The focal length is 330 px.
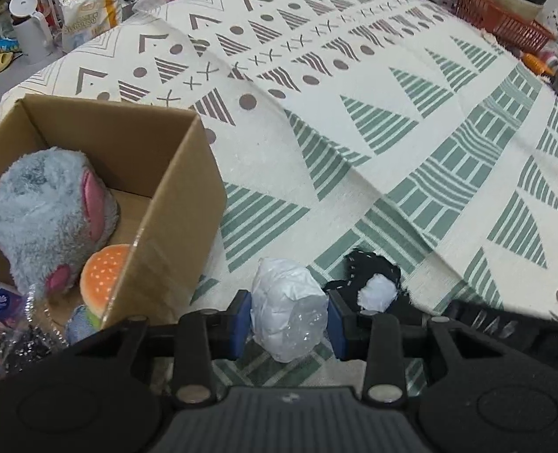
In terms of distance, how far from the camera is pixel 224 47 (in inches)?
12.47

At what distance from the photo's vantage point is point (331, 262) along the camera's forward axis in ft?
0.70

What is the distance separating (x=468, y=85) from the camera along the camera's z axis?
0.31 metres

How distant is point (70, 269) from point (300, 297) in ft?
0.45

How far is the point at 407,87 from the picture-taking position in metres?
0.30

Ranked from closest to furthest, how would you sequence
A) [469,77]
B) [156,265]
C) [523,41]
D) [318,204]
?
1. [156,265]
2. [318,204]
3. [469,77]
4. [523,41]

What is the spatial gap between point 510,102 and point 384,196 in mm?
268

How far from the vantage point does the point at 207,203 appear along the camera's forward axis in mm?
177

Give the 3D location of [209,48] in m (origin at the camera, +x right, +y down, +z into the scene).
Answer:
(-0.076, -0.193, 0.313)

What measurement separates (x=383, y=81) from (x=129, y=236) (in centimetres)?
27.9

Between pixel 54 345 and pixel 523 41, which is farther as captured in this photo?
pixel 523 41

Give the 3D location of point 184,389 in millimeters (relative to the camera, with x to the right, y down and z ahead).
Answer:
(-21, 35, 63)

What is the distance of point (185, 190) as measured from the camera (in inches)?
5.85

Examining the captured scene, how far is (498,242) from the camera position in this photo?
0.22 metres

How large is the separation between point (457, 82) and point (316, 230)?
26.4 cm

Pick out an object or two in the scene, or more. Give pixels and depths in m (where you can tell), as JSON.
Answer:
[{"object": "grey plush", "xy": [47, 208], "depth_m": 0.151}, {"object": "cardboard box", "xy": [187, 191], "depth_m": 0.150}, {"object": "orange basket", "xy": [504, 19], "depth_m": 0.350}, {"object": "burger toy", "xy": [106, 274], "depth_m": 0.159}, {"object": "patterned cloth", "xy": [381, 112], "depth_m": 0.283}, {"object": "white kettle", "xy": [29, 28]}]

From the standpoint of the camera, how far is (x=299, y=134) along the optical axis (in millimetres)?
246

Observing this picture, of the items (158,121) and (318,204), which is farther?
(318,204)
